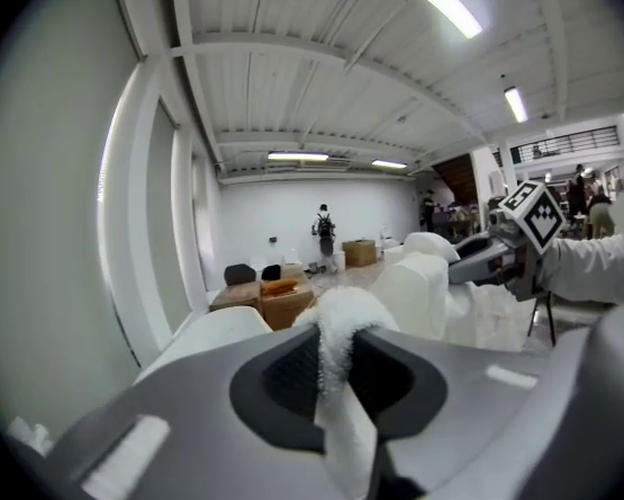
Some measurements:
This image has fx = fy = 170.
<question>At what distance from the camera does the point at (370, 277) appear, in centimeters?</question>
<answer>325.5 centimeters, roughly.</answer>
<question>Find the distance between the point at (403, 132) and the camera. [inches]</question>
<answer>Approximately 104.9 inches.</answer>
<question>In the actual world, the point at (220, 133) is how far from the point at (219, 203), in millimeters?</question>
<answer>Looks like 1586 millimeters.</answer>
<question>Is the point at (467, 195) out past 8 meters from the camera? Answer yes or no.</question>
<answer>No</answer>
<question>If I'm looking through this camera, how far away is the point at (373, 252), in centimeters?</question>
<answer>418.5 centimeters from the camera.</answer>
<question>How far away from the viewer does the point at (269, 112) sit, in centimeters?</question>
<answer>196.3 centimeters.</answer>
